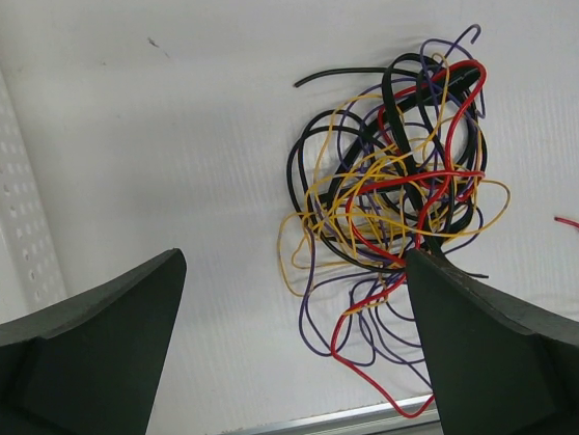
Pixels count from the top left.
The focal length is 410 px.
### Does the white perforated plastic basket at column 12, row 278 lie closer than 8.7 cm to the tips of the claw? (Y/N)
N

